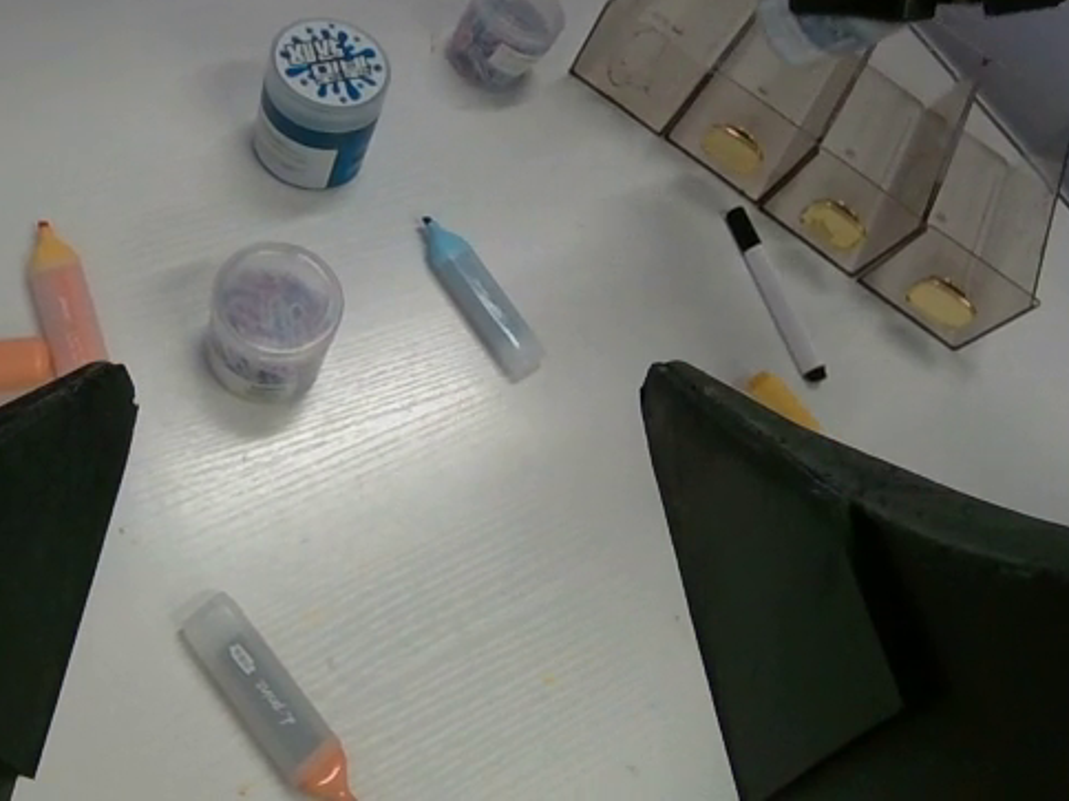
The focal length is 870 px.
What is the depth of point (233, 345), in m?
0.377
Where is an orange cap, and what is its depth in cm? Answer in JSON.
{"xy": [7, 365], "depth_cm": 37.1}
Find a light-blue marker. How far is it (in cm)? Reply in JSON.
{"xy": [453, 261], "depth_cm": 47.3}
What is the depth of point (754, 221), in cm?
56.8
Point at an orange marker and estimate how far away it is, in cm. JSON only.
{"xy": [62, 298], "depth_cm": 39.6}
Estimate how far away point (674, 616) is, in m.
0.415
